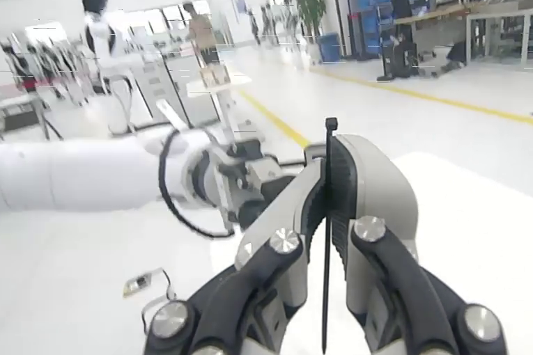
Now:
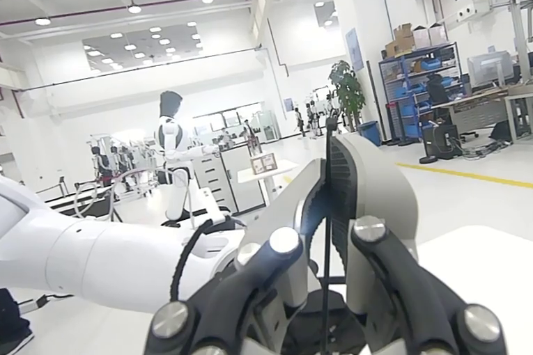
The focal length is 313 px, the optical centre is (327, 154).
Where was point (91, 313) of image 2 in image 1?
[42, 225]
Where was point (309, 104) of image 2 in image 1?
[265, 7]
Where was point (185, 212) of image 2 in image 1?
[131, 126]
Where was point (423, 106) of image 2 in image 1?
[385, 19]
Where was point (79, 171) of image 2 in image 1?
out of view
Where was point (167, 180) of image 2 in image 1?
[104, 90]
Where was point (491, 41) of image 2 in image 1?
out of view
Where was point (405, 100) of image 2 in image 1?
[368, 12]
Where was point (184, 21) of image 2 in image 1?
out of view
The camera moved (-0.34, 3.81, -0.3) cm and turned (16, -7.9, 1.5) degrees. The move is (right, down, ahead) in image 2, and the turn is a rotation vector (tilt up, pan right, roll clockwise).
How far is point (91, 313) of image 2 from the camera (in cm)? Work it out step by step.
Match in image 1: (42, 225)
Lens distortion: small
With the camera's turn undone = (42, 225) rotated by (-16, 7.9, -1.5) degrees = (91, 319)
Shift in y = 319 - 313 = 6 px, too small to triangulate
Estimated depth ≈ 233.0 cm
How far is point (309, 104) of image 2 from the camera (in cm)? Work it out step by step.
Match in image 1: (265, 7)
Lens distortion: small
With the camera's turn undone = (265, 7) rotated by (-16, 7.9, -1.5) degrees = (310, 106)
Shift in y = 106 - 104 = 2 px, too small to triangulate
Estimated depth ≈ 656.8 cm
